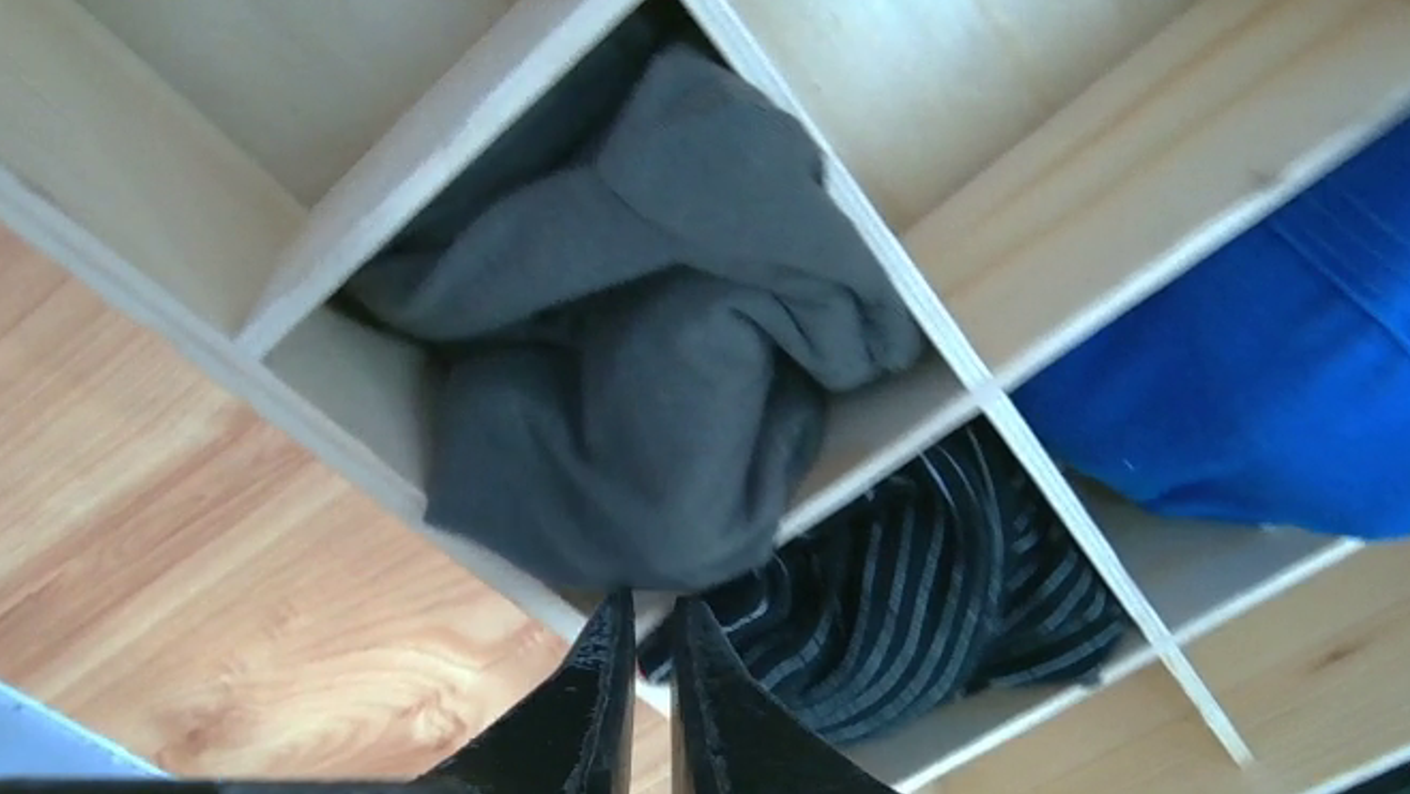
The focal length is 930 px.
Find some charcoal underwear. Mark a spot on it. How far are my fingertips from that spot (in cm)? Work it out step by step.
Where the fingertips would meet: pixel (654, 616), depth: about 14.9 cm
Charcoal underwear: pixel (638, 392), depth: about 13.2 cm
Ahead = object depth - fingertip depth = 13.2 - 14.9 = -1.7 cm
Right of the fingertips: about -0.2 cm
Down from the fingertips: about -3.4 cm
Distance = sqrt(ahead^2 + right^2 + down^2) = sqrt((-1.7)^2 + (-0.2)^2 + (-3.4)^2) = 3.8 cm
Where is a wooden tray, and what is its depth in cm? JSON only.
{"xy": [381, 189], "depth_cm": 11.9}
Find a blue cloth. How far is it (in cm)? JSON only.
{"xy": [1323, 371], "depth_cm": 12.2}
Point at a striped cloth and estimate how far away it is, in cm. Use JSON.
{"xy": [895, 606], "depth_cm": 14.9}
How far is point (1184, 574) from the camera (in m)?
0.175
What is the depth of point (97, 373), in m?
0.178
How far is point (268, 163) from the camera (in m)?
0.159
